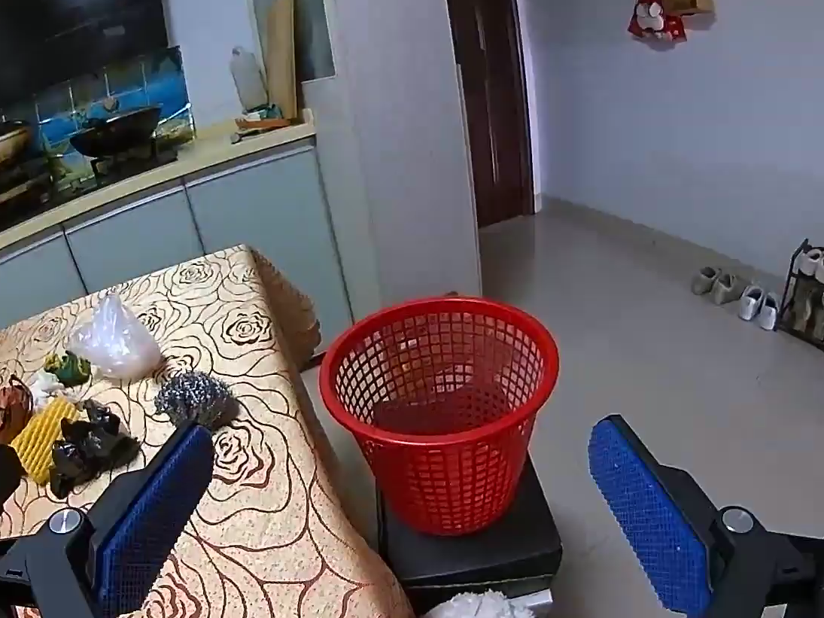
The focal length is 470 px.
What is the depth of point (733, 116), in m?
1.360
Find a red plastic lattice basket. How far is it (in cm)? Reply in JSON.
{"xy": [439, 387], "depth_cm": 52.3}
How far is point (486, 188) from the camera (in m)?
2.379
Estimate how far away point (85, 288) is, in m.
1.068
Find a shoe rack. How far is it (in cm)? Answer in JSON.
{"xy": [799, 288], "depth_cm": 117.9}
